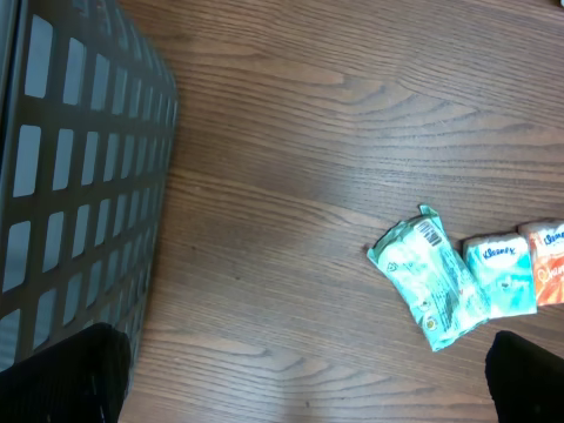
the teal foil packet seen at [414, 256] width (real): 6.4cm
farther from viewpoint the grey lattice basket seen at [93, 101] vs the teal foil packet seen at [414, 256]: the teal foil packet
